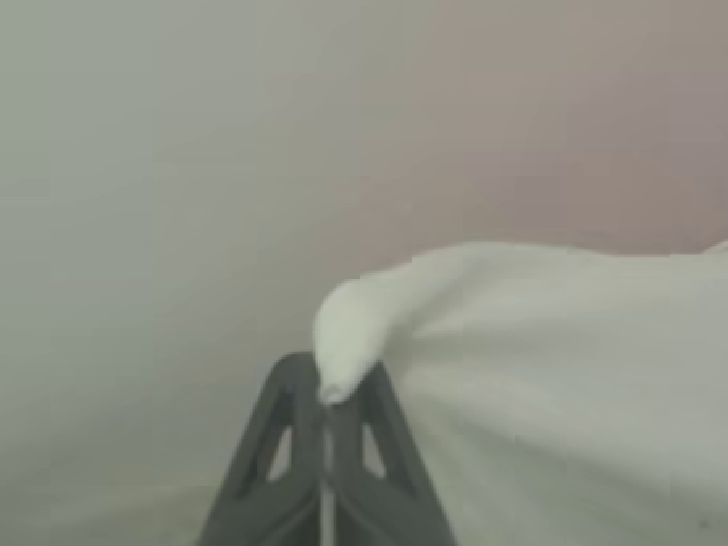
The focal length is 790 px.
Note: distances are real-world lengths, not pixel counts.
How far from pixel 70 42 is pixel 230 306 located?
14.5cm

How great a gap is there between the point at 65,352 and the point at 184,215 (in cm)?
10.0

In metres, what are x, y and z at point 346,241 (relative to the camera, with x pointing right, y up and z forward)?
(-0.009, 0.016, 0.398)

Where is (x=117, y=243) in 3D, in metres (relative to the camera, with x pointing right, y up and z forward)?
(-0.119, 0.014, 0.379)

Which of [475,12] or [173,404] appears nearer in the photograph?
[475,12]

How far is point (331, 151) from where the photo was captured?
1.233ft

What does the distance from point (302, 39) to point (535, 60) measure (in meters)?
0.108

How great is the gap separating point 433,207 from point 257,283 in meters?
0.097

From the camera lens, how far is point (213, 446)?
0.443 meters

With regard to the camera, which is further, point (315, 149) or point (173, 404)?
point (173, 404)

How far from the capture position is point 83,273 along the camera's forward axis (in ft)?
1.262

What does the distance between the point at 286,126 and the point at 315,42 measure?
0.040m

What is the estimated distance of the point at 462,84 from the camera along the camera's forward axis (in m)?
0.371

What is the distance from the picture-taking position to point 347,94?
1.196 ft

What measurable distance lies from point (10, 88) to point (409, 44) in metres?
0.174

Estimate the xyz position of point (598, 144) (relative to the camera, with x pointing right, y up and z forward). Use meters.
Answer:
(0.116, 0.063, 0.397)

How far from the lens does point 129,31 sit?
1.103 ft

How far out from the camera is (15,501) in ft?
1.426

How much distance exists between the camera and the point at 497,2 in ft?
1.170

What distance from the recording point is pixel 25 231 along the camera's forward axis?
370mm
